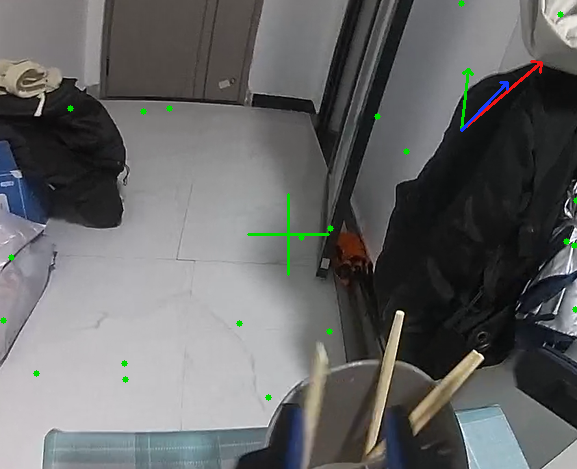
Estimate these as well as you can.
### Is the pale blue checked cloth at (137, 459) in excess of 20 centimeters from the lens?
yes

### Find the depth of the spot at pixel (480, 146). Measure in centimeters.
47.2 centimeters

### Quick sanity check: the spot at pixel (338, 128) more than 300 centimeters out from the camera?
no

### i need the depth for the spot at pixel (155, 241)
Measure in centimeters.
120.9 centimeters

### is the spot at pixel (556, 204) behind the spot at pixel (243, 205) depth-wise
no

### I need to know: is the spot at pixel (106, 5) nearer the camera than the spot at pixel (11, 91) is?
no

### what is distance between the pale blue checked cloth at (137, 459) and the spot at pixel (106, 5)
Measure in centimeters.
233.3 centimeters

